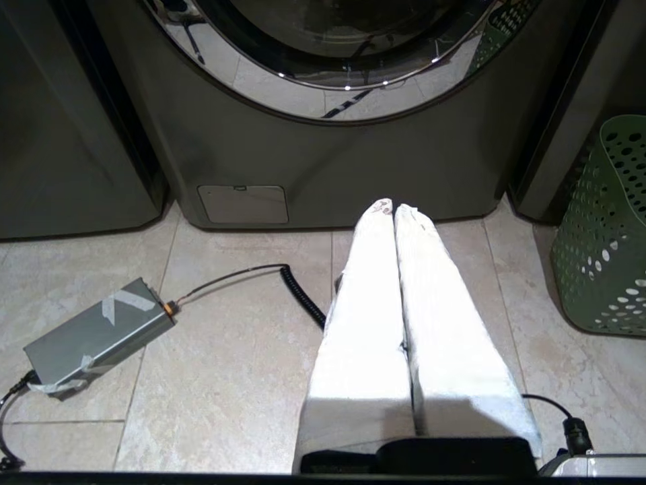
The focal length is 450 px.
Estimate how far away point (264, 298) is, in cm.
84.4
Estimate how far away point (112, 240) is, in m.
0.92
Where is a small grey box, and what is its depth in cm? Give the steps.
Position in the image: (75, 352)
Opposite edges: (80, 313), (112, 366)
Apparent size = √((112 − 80)² + (366 − 313)²) = 62 px
True size ≈ 10.9 cm
Distance = focal length × true size ÷ apparent size = 450 × 10.9 ÷ 62 = 79.1 cm
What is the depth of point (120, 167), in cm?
79.8
